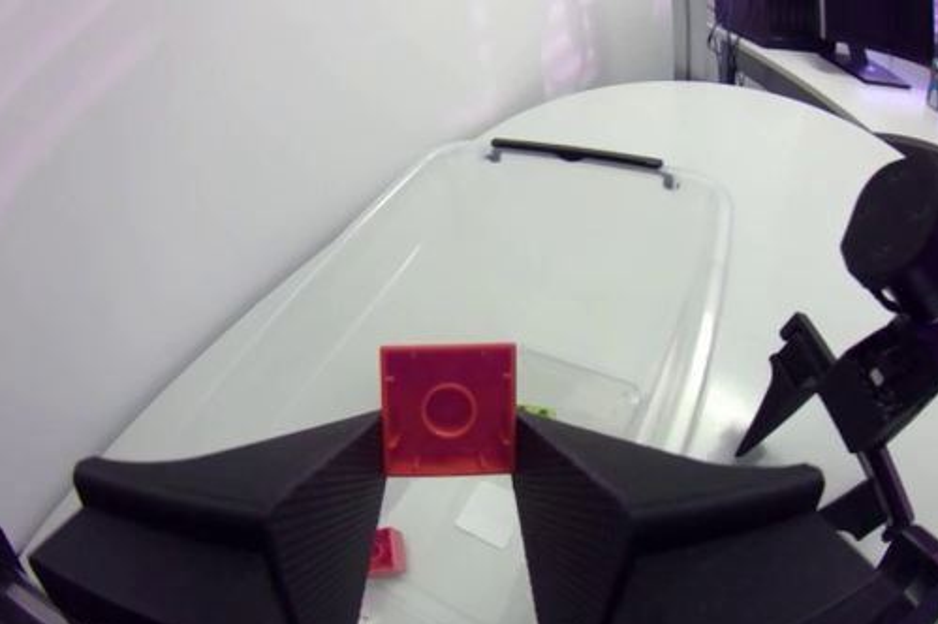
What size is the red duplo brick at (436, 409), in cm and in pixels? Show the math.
Physical size ~ 3.2 cm
Opposite edges: (382, 409), (514, 409)
Apparent size = 514 - 382 = 132 px
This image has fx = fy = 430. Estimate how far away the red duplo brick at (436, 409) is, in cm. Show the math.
Distance from the camera = focal length * physical size / apparent size = 430 * 3.2 / 132 = 10.4 cm
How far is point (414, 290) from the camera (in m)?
0.272
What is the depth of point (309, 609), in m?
0.049
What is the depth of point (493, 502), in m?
0.280
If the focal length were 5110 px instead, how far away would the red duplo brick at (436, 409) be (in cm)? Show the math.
Distance from the camera = focal length * physical size / apparent size = 5110 * 3.2 / 132 = 123.9 cm
